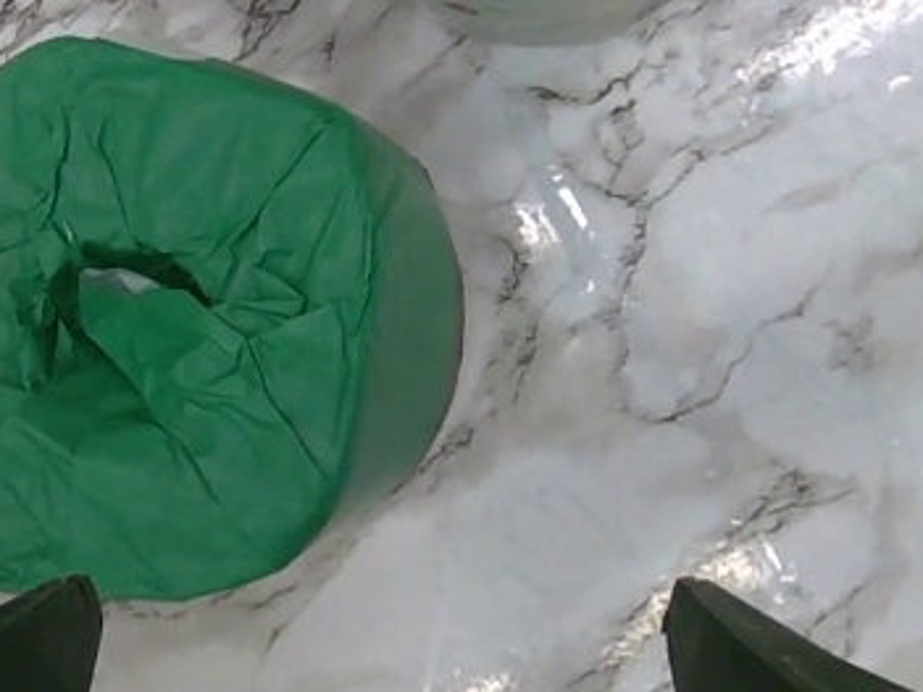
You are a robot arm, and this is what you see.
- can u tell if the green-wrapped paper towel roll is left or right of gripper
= left
